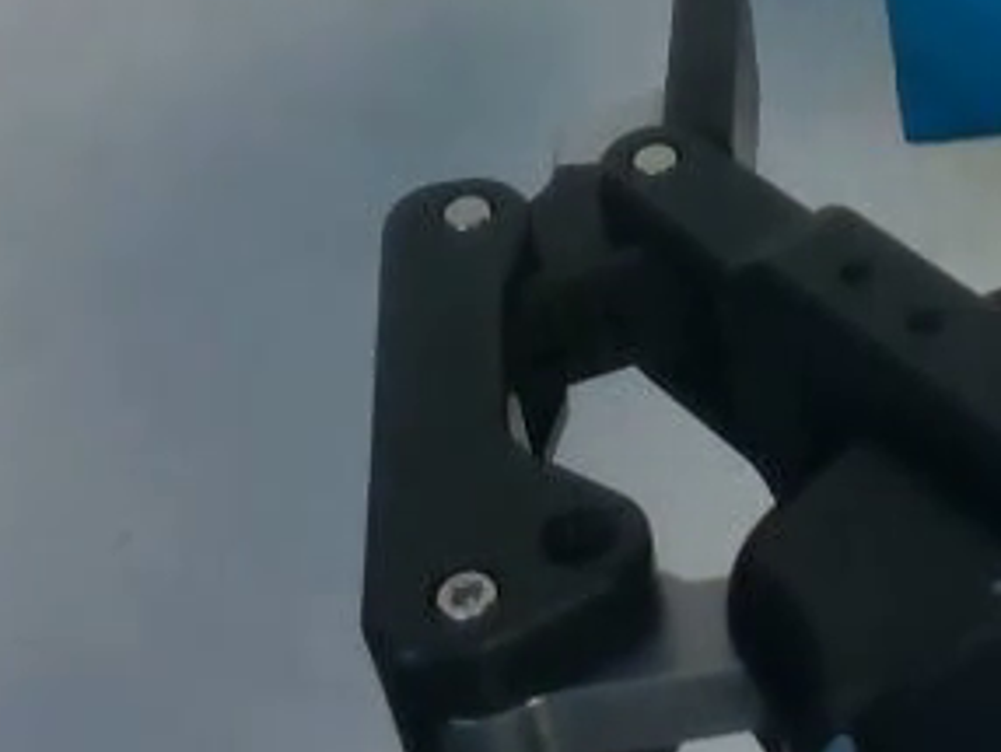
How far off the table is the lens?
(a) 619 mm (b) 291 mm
b

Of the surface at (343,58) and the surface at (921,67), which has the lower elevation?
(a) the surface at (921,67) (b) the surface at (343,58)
b

